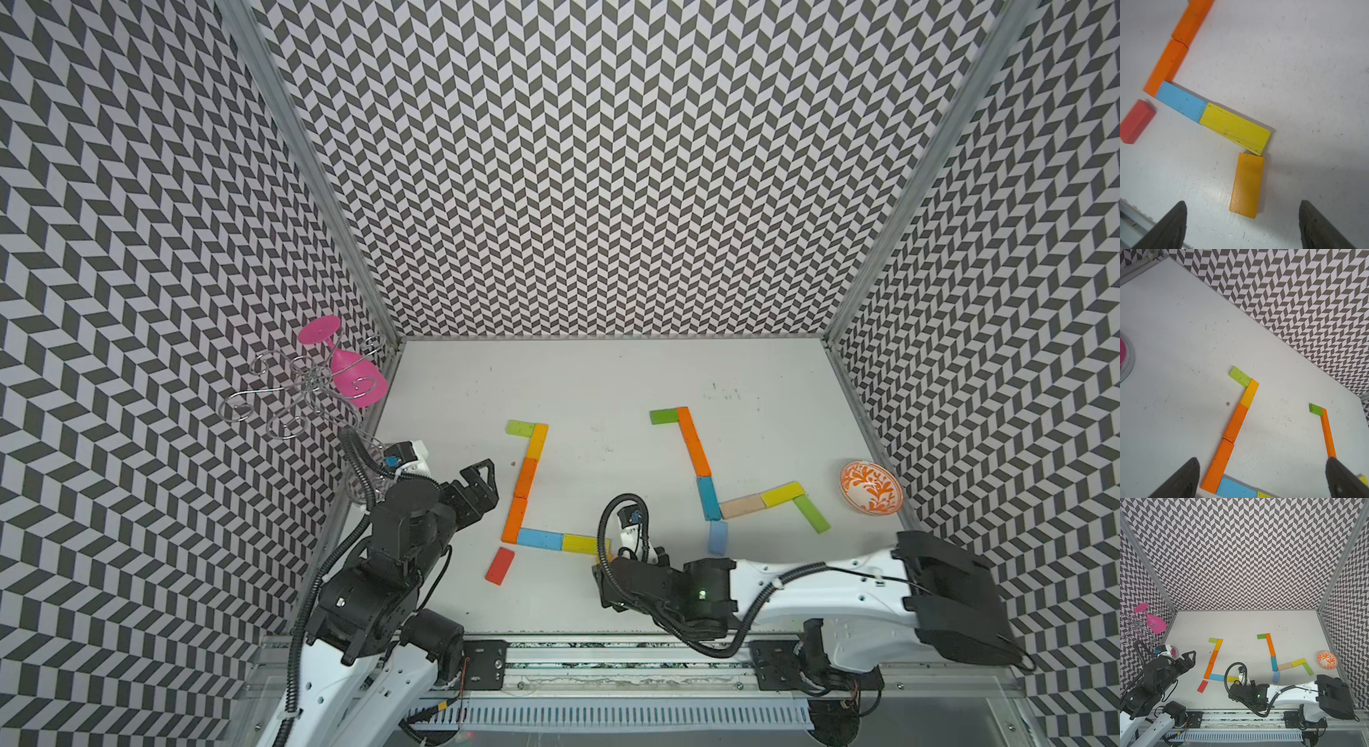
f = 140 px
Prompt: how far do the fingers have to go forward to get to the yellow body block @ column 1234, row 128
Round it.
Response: 3 inches

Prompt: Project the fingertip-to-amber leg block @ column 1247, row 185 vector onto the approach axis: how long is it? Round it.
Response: 2 inches

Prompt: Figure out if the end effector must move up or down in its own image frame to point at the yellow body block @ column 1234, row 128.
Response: Up

